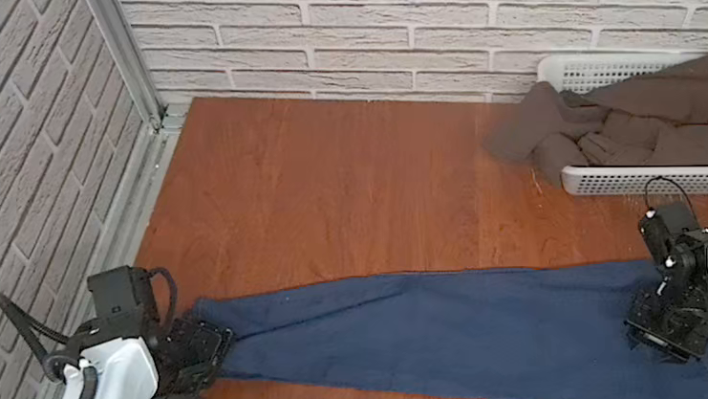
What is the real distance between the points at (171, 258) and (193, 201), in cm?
11.0
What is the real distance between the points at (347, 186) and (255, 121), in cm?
23.1
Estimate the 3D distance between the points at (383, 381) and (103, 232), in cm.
54.4
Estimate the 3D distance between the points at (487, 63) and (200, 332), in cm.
66.6
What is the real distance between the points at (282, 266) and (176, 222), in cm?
19.5
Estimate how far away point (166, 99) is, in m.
1.265
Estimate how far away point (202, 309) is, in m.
0.942
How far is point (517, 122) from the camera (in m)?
1.136
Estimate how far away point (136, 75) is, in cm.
117.5
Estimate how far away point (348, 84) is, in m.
1.246
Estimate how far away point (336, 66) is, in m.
1.207
